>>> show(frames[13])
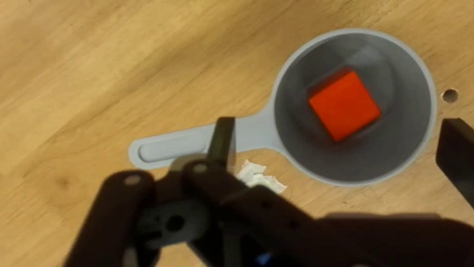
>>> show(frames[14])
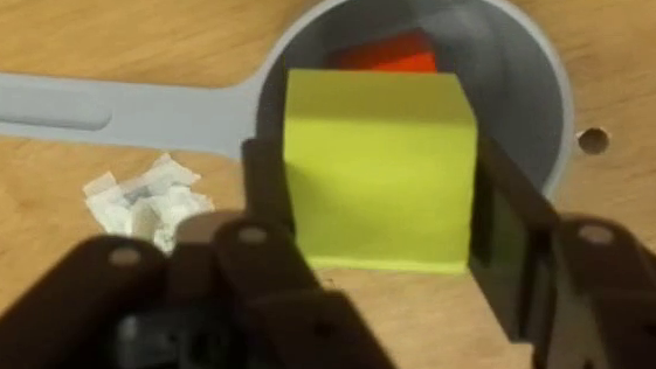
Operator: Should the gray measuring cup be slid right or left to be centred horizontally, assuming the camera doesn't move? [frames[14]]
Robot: Right
